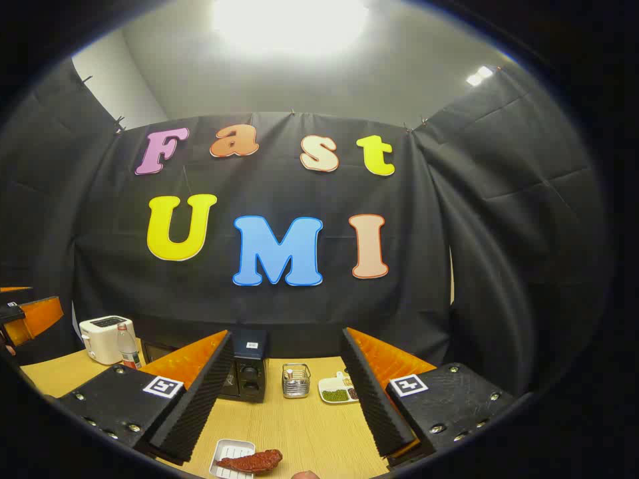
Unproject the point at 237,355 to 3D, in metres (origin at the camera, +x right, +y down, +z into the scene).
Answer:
(-0.182, 0.312, 0.407)

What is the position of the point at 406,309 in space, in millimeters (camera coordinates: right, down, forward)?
(398, 346, 857)

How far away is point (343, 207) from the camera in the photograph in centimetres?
91.6

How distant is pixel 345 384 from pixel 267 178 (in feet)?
3.062

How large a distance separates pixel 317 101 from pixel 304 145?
1.516 metres

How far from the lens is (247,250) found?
80.1 centimetres

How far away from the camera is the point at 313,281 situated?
2.701 feet

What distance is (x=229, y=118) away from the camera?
92.3 centimetres

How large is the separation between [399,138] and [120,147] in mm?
1631

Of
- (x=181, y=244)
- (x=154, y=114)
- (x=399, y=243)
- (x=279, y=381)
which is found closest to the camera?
(x=279, y=381)

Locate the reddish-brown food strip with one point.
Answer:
[251,460]

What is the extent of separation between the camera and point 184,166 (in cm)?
81.9

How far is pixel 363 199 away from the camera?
945 millimetres

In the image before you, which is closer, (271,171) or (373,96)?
(271,171)

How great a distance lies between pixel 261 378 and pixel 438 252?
91.0 centimetres

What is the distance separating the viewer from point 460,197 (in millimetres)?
822

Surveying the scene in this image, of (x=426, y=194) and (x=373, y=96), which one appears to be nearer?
(x=426, y=194)

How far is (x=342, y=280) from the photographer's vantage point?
84.9cm
